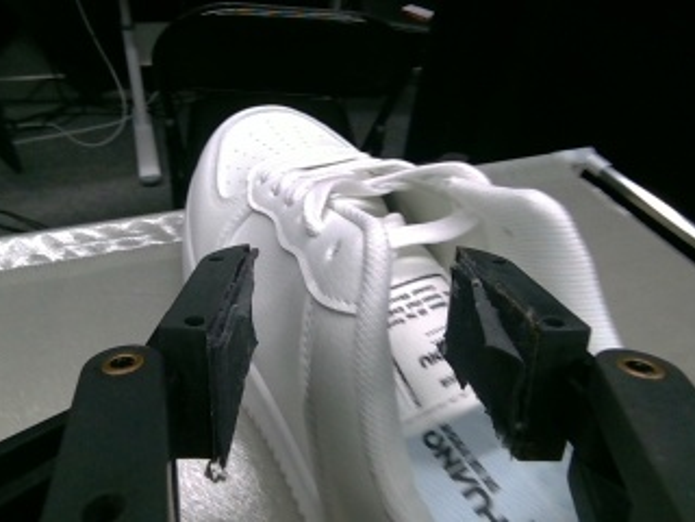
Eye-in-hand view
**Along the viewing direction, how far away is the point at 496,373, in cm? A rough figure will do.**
9

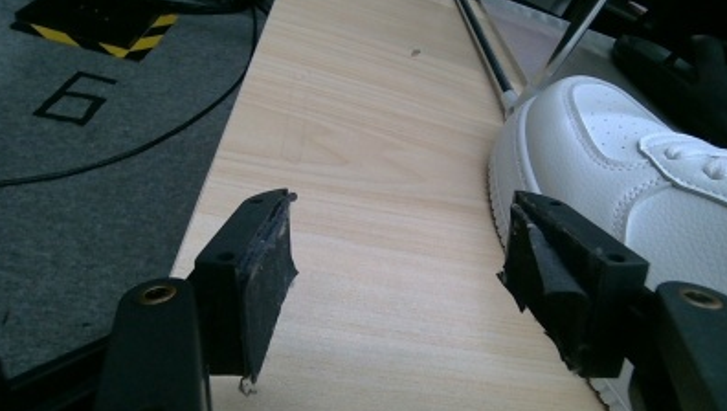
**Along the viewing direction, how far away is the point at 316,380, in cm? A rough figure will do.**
13

